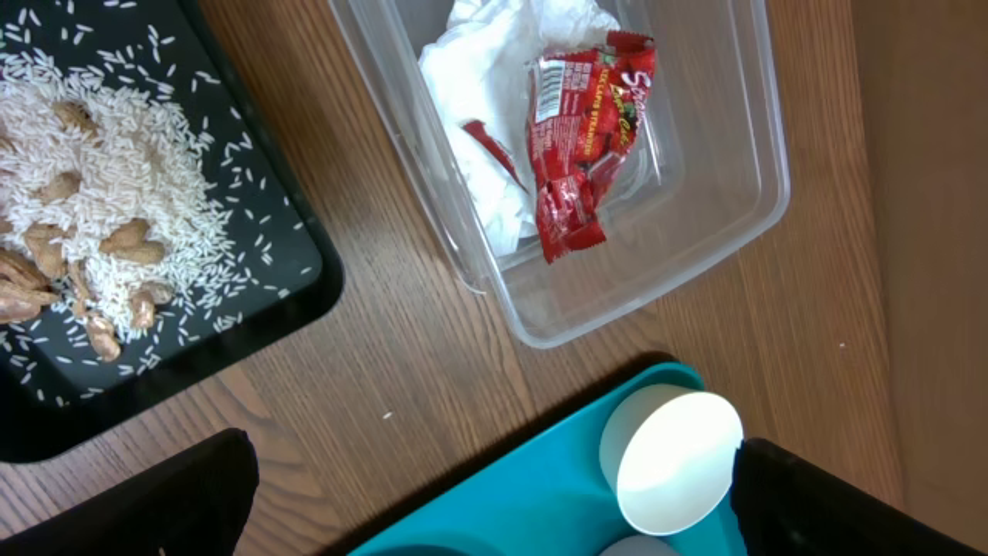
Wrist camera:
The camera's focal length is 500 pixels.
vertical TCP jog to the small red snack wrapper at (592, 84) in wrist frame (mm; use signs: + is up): 49
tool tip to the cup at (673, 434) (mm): 325
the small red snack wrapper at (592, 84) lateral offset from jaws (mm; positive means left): -51
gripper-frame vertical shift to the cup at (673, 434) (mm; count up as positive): -200
